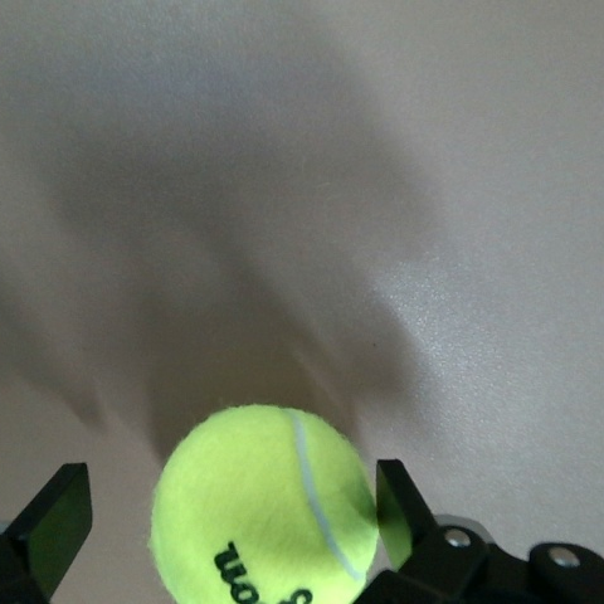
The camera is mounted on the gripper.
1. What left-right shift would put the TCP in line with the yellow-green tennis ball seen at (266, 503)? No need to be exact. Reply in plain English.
0.01 m right or so.
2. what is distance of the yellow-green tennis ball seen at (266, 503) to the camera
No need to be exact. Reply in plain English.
0.12 m or so.
